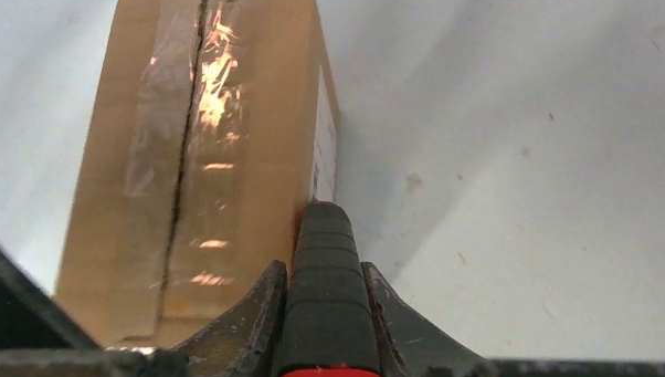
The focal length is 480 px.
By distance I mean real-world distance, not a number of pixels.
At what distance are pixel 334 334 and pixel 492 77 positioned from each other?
0.881ft

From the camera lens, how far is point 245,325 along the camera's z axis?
0.094 metres

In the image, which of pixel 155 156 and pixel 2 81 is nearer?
pixel 155 156

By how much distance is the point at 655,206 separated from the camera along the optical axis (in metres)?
0.269

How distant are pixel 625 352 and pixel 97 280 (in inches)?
10.28

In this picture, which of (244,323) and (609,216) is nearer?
(244,323)

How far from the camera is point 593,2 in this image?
0.320 m

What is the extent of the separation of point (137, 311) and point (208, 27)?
0.127 meters

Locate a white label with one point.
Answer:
(327, 138)

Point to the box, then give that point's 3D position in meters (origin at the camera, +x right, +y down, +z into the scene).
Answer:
[206,150], at (-0.052, -0.015, 0.196)

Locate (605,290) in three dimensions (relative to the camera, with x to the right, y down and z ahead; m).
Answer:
(0.150, 0.056, 0.259)

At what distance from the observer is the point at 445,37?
33.3 cm

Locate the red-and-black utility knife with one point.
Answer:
(327, 326)

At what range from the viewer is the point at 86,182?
202 millimetres

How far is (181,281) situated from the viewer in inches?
7.07

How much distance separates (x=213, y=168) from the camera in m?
0.193

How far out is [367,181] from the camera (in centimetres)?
30.8

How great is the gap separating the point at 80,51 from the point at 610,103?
39.7 centimetres

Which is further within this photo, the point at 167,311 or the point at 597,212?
the point at 597,212

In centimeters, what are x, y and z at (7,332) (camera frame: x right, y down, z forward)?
(-7.5, 3.3, 10.6)
